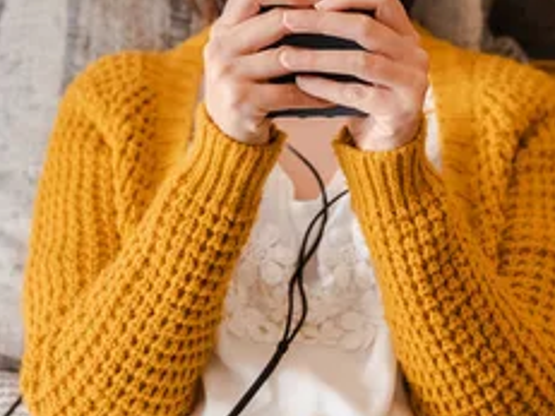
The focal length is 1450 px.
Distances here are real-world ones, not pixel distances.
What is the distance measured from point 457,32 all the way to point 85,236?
459 mm

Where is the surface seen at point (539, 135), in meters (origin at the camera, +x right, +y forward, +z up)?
(0.21, 1.17, 0.06)

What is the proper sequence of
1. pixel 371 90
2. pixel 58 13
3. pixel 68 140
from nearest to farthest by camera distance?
pixel 371 90 < pixel 68 140 < pixel 58 13

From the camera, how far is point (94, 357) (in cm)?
101

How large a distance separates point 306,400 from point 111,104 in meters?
0.28

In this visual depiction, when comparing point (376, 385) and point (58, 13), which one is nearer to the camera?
point (376, 385)

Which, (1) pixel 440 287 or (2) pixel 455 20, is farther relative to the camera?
(2) pixel 455 20

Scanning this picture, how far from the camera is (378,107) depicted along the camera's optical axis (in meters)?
0.95

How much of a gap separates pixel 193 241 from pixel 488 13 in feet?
2.01

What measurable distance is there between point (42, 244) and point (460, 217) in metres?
0.32

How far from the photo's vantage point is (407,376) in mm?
1042

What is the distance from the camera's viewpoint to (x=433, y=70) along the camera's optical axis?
47.6 inches

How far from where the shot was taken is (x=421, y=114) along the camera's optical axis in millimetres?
968

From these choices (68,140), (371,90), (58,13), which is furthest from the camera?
(58,13)

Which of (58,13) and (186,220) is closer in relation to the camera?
(186,220)

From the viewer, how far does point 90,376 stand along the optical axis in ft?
3.33

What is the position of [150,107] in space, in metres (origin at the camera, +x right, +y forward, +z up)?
(-0.10, 1.14, 0.08)

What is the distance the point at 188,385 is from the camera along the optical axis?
1024 mm

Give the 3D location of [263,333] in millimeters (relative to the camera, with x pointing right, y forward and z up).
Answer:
(-10, 1054, -90)

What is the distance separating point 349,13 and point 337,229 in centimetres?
22

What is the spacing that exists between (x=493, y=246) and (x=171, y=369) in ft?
0.89

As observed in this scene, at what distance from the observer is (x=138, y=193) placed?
1093 millimetres

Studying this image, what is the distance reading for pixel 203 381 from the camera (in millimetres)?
1058
